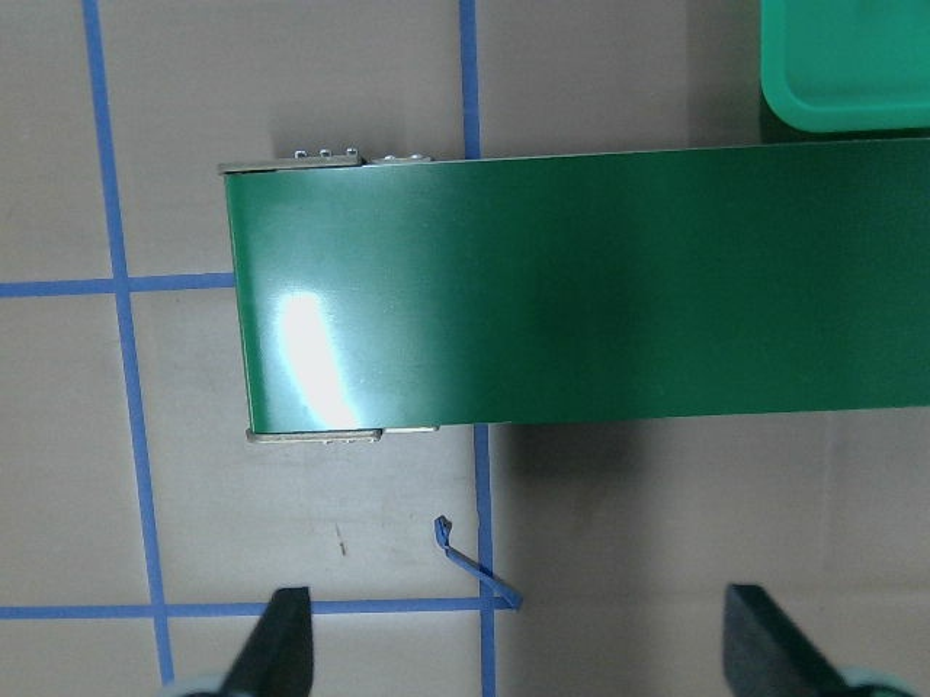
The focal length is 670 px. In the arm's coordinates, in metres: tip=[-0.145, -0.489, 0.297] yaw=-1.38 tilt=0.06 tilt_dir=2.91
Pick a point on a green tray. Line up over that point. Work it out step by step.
Green tray: pixel (844, 61)
Where the gripper would land: (500, 388)
Error right in the image ~ 0.219 m
Error up in the image ~ 0.195 m
Image right, in the arm's axes = (cos(yaw), sin(yaw)) = (cos(-1.38), sin(-1.38)) = (0.190, -0.982)
Image up, in the arm's axes = (-sin(yaw), cos(yaw)) = (0.982, 0.190)
Move = error right * image right + error up * image up = 0.219 * (0.190, -0.982) + 0.195 * (0.982, 0.190) = (0.233, -0.178) m
Target = tip + move = (-0.145, -0.489) + (0.233, -0.178) = (0.088, -0.667) m
Length of the move = sqrt(0.233**2 + (-0.178)**2) = 0.293 m
Already lined up (within 0.02 m)? 0.293 >= 0.02, so no
